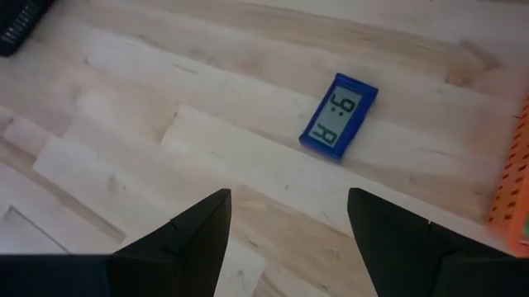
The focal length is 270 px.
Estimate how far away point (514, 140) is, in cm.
17.1
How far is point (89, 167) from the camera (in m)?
0.272
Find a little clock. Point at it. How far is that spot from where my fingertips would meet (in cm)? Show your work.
Where the fingertips would meet: at (291, 197), depth ≈ 11.0 cm
Little clock: at (338, 115), depth ≈ 20.0 cm
Ahead = object depth - fingertip depth = 20.0 - 11.0 = 9.0 cm
Right of the fingertips ≈ 4.3 cm
Down from the fingertips ≈ -4.5 cm
Distance = √(ahead² + right² + down²) = √(9.0² + 4.3² + (-4.5)²) = 10.9 cm
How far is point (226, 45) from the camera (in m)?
0.263
